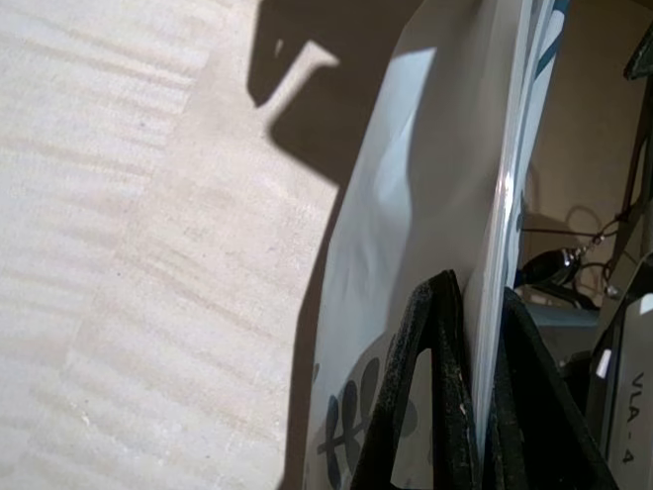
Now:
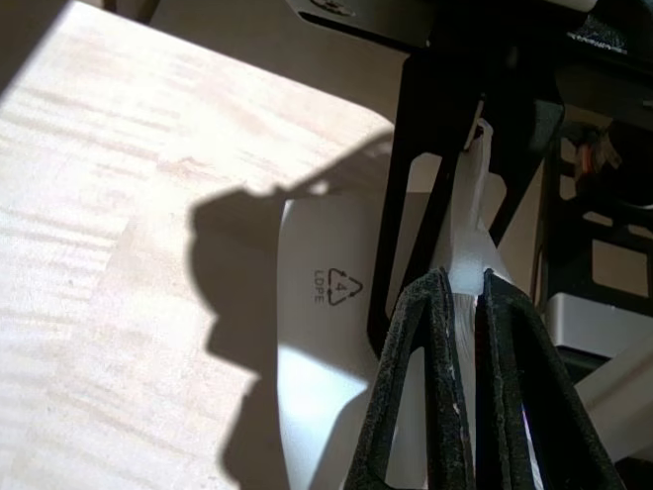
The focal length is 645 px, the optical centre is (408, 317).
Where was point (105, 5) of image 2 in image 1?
out of view
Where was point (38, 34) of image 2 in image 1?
out of view
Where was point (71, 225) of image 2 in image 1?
[142, 55]
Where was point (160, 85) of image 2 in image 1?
out of view
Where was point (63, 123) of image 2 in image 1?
out of view
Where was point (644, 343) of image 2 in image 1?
out of view
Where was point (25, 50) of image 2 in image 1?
out of view
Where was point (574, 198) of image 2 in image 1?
out of view
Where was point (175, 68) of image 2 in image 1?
out of view
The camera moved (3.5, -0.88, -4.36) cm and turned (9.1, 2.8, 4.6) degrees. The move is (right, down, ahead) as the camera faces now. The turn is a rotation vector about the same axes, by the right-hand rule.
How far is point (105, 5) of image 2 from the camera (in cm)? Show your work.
Same point in image 1: out of view, so can't triangulate
Depth ≈ 35.0 cm
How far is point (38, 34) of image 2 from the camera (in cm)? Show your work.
Same point in image 1: out of view, so can't triangulate
Depth ≈ 32.8 cm
